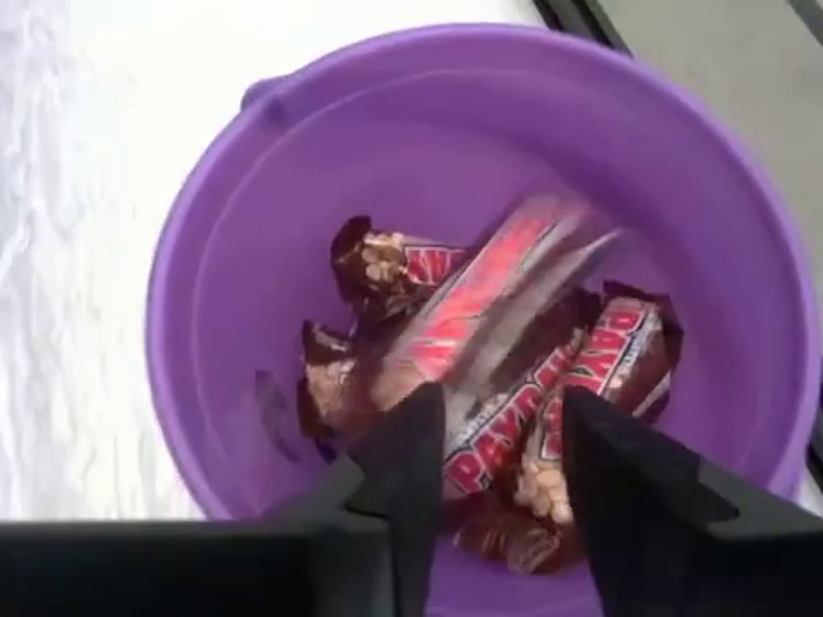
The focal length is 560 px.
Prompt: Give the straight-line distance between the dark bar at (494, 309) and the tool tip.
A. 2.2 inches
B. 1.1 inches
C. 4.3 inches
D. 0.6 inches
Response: A

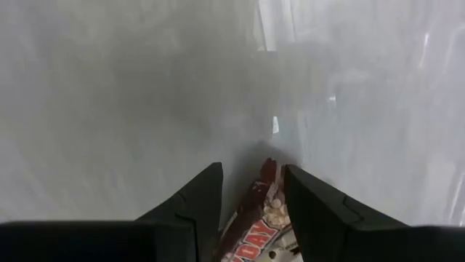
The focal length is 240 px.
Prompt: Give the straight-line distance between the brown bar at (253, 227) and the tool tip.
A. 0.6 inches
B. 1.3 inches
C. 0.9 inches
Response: B

